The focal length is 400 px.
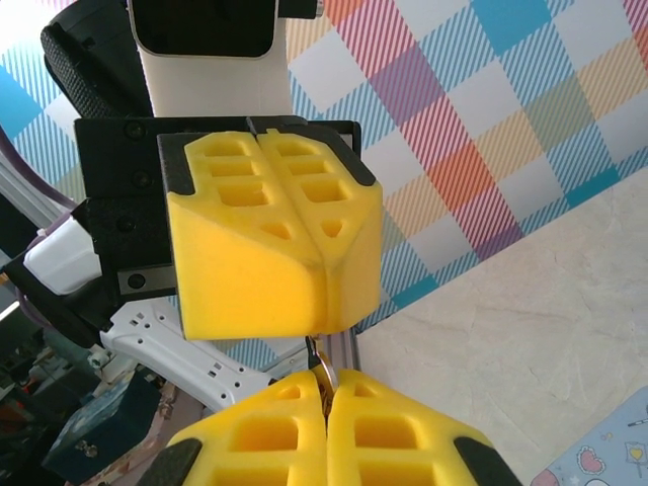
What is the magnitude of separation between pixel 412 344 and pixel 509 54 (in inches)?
18.15

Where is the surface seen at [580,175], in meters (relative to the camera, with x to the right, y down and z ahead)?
(0.441, -0.116, 0.666)

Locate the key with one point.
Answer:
[322, 355]

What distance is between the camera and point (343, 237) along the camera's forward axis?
0.260 feet

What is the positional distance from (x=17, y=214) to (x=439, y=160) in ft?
2.352

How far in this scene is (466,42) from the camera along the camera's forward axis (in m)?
0.585

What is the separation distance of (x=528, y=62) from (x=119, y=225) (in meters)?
0.657

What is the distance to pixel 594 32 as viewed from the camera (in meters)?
0.581

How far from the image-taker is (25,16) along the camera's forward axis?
0.568m

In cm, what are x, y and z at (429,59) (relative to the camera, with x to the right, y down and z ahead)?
(16.6, -27.8, 59.4)

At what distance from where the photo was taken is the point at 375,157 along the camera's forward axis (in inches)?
25.70

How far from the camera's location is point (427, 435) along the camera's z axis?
6.4 cm

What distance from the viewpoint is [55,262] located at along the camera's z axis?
37.4 cm

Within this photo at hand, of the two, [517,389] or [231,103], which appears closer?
[231,103]

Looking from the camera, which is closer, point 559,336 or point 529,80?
point 559,336

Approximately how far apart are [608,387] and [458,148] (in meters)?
0.401

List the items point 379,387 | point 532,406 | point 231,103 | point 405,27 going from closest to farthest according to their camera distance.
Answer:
point 379,387 < point 231,103 < point 532,406 < point 405,27

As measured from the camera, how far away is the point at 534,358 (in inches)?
17.88
